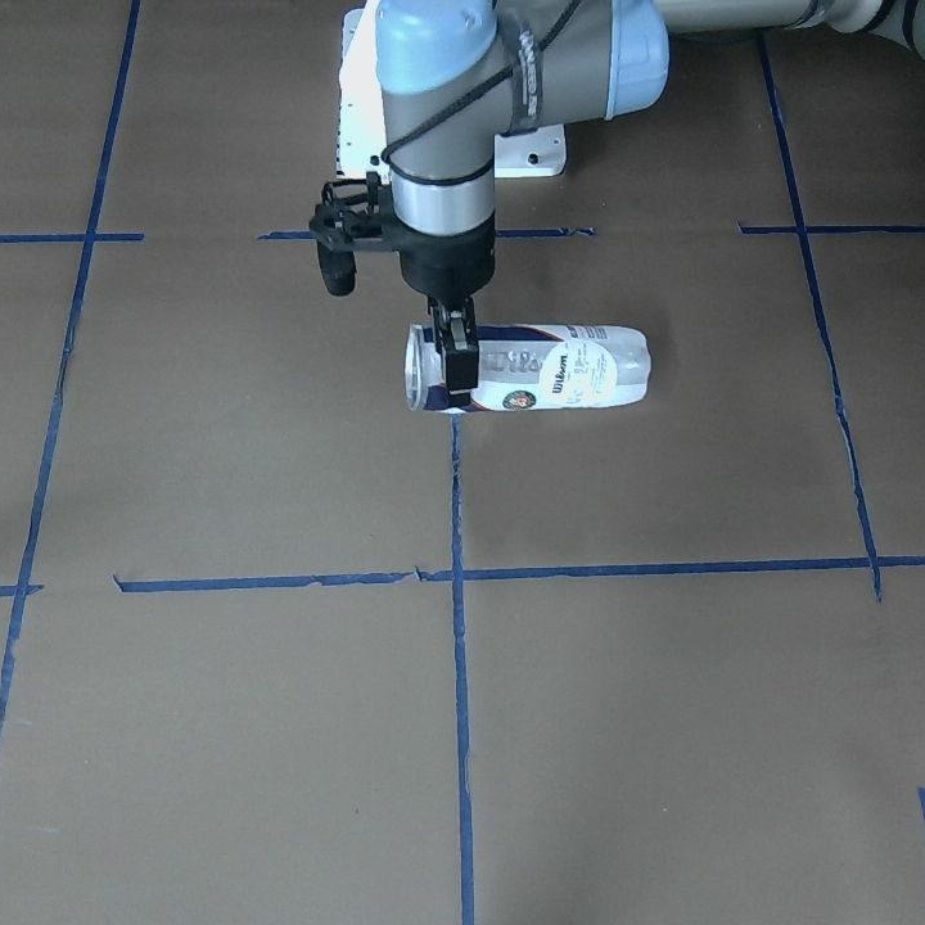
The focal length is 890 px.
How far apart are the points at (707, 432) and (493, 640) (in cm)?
30.7
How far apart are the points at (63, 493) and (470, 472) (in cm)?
38.9
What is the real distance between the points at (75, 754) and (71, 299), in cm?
46.7
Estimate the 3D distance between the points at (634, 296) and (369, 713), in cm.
51.7
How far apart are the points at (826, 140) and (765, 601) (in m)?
0.592
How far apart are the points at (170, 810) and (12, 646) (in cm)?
20.8
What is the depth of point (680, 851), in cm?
74.8
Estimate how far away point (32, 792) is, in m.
0.745
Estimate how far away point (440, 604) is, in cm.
82.0
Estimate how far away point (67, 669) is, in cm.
78.4
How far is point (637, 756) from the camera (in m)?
0.775
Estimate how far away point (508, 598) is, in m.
0.822
